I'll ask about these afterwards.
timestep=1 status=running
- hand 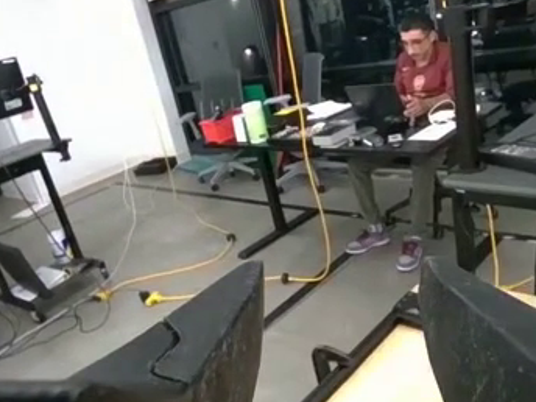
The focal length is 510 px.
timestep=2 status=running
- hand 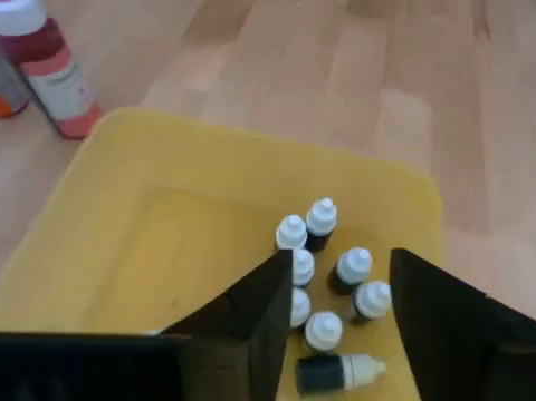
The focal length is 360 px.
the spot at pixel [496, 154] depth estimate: 1.0 feet
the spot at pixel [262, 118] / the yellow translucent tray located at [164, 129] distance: 0.3 feet
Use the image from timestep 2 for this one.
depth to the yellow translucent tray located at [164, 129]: 0.7 feet
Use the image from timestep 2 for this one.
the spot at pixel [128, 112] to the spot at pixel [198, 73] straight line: 0.4 feet
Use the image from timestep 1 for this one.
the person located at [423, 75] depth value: 8.4 feet
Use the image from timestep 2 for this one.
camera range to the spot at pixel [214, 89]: 1.0 feet
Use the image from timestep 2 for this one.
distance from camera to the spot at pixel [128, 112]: 0.7 feet
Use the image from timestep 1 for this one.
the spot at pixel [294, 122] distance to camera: 9.8 feet
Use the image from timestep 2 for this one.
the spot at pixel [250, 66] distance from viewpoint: 1.1 feet
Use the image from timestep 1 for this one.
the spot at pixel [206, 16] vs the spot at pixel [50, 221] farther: the spot at pixel [206, 16]
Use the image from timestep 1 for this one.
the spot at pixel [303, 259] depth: 10.9 feet
